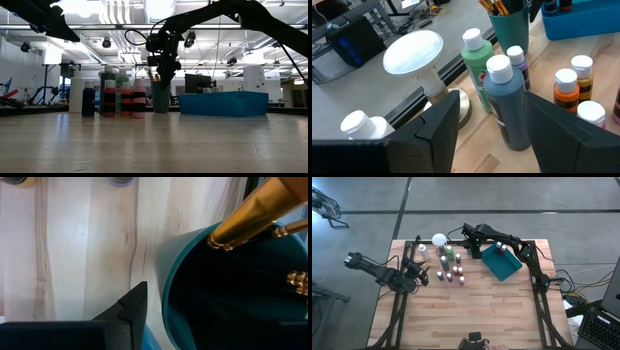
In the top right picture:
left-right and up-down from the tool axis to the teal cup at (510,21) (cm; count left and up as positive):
-6, 0
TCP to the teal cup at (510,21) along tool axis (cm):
30
